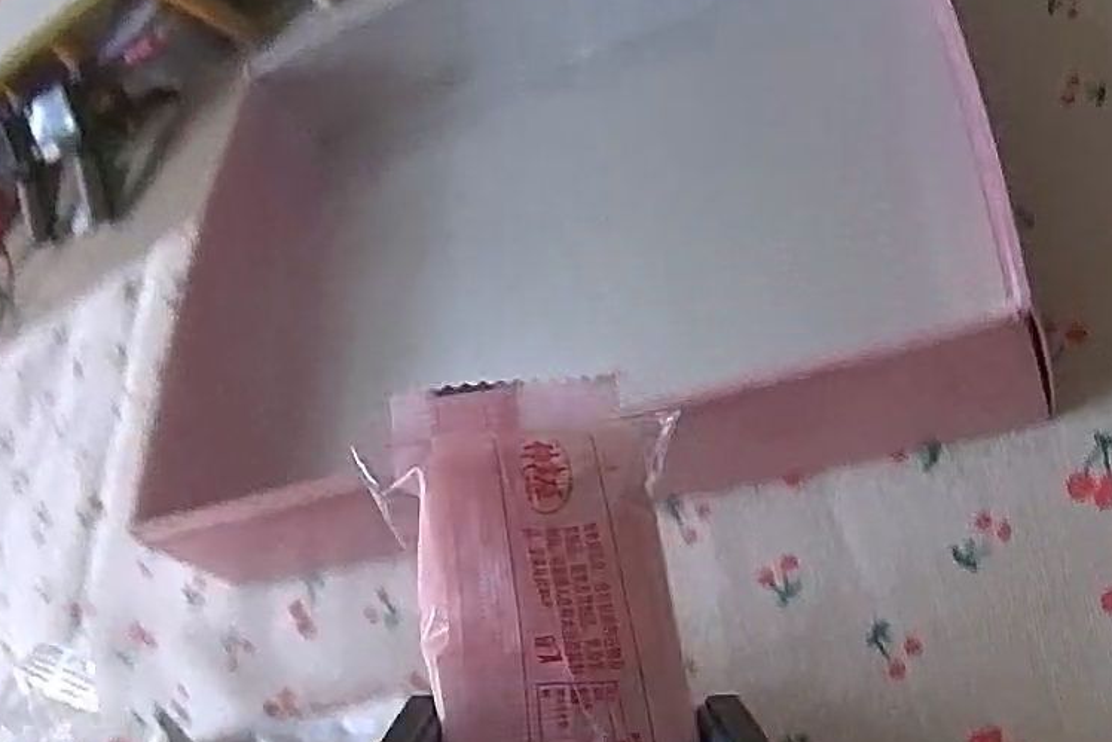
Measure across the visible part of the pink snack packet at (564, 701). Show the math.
Actual span ≈ 2.9 cm
Edge pixels: (441, 717), (688, 686)
Apparent span = √((688 - 441)² + (717 - 686)²) = 249 px
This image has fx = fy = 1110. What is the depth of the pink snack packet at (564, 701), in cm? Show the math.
Distance from the camera = focal length · actual span / apparent span = 1110 · 2.9 / 249 = 12.9 cm
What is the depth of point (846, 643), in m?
0.238
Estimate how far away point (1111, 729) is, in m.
0.199
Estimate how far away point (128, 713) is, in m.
0.347
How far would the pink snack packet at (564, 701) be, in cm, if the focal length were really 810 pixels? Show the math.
Distance from the camera = focal length · actual span / apparent span = 810 · 2.9 / 249 = 9.4 cm
